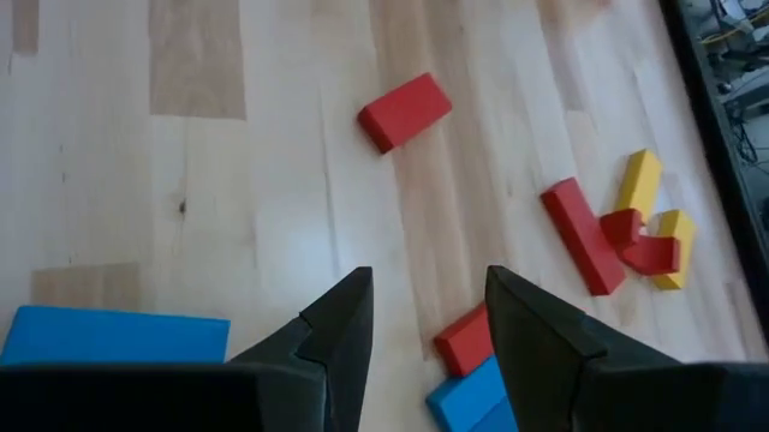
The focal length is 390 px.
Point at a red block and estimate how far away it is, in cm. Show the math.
Pixel: (410, 108)
Edges: (391, 92), (418, 133)
Apparent size = √((418 − 391)² + (133 − 92)²) = 49 px
Real size ≈ 3.1 cm
Distance = focal length × real size / apparent size = 390 × 3.1 / 49 = 24.7 cm
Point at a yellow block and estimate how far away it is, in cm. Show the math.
Pixel: (639, 187)
Edges: (622, 180), (657, 189)
Apparent size = √((657 − 622)² + (189 − 180)²) = 36 px
Real size ≈ 3.2 cm
Distance = focal length × real size / apparent size = 390 × 3.2 / 36 = 34.7 cm
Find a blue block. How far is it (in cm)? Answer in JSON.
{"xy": [57, 335], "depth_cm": 14.5}
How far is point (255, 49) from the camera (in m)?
0.225
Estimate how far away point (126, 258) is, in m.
0.173
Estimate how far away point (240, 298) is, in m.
0.190
